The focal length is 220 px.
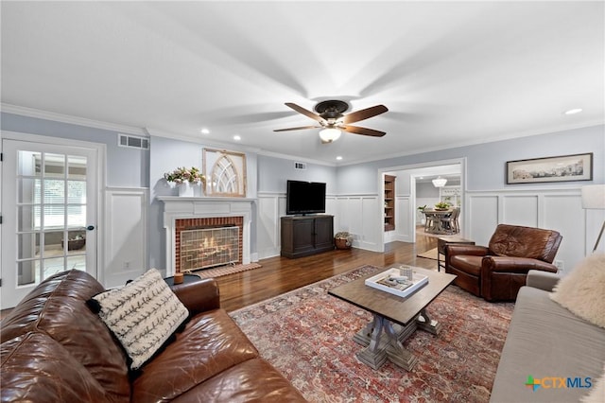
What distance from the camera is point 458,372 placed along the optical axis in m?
1.65

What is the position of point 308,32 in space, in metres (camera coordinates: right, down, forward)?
(0.04, -1.12, 1.48)

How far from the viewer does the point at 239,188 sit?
174 inches

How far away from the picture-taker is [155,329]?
4.17 feet

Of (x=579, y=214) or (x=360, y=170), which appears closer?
(x=579, y=214)

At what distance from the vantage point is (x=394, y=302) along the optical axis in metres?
1.79

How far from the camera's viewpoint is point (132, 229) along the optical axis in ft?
11.2

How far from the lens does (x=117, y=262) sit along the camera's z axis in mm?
3279

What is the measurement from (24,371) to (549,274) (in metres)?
3.30

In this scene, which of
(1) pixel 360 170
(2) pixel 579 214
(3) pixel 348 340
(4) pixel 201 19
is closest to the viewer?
(4) pixel 201 19

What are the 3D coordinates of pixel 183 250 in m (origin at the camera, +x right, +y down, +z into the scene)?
(-2.00, 0.82, 3.79)

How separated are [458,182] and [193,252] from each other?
10762 millimetres

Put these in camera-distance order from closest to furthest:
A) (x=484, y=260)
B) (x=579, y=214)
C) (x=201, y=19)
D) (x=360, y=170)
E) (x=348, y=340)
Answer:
1. (x=201, y=19)
2. (x=348, y=340)
3. (x=484, y=260)
4. (x=579, y=214)
5. (x=360, y=170)

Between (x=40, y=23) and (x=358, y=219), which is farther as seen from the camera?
(x=358, y=219)

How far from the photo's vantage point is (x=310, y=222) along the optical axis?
519 centimetres

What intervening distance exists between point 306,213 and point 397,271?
3.23 meters

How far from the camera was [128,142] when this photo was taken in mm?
3379

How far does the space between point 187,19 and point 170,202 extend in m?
2.86

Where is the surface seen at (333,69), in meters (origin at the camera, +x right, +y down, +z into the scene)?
(0.26, -1.10, 1.86)

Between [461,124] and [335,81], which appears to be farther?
[461,124]

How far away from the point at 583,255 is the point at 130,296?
5.29m

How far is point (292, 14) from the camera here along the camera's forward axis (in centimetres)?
134

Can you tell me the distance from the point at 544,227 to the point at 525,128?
156cm
